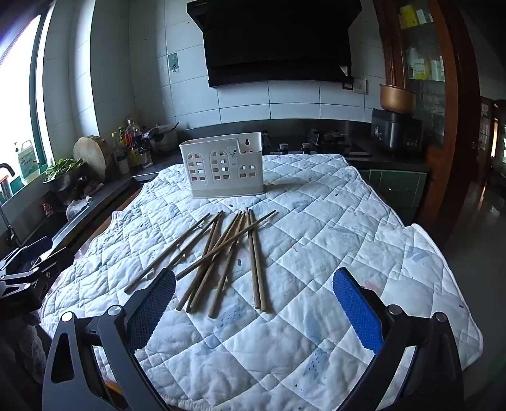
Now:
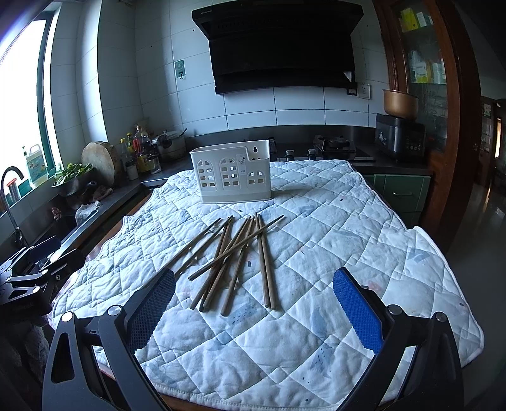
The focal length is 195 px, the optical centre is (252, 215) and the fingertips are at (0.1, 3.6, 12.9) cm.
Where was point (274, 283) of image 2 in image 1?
[265, 283]
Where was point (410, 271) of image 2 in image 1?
[409, 271]
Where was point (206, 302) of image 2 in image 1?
[193, 303]
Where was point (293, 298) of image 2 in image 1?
[285, 299]
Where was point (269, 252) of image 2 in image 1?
[260, 249]
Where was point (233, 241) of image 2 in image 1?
[222, 237]
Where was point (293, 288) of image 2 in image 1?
[285, 288]
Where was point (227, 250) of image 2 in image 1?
[216, 247]
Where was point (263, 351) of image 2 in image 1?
[253, 356]
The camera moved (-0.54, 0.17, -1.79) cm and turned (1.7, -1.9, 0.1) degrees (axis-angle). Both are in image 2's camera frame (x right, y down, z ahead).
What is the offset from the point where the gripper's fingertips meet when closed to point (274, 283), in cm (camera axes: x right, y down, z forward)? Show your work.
Same point in image 1: (265, 283)
Lens distortion: small
Corrected for the turn = (265, 283) rotated by (-1.7, 1.9, -0.1) degrees = (272, 290)
Parallax in y = 290 - 283 = 7 px, too small to triangulate
Estimated depth ≈ 26.6 cm
Right of the camera ≈ 3.2 cm
Down from the camera ≈ 9.8 cm
From the fingertips = (right, down, depth) - fingertips = (3.2, 9.8, 26.6) - (0.1, 3.6, 12.9) = (3.1, 6.2, 13.7) cm
Between the fingers? no
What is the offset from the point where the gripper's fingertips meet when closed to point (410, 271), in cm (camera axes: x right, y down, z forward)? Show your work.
Same point in image 1: (409, 271)
Lens distortion: too large to triangulate
Estimated depth ≈ 22.0 cm
Right of the camera ≈ 24.9 cm
Down from the camera ≈ 8.8 cm
From the fingertips = (right, down, depth) - fingertips = (24.9, 8.8, 22.0) - (0.1, 3.6, 12.9) = (24.8, 5.2, 9.1) cm
Between the fingers? no
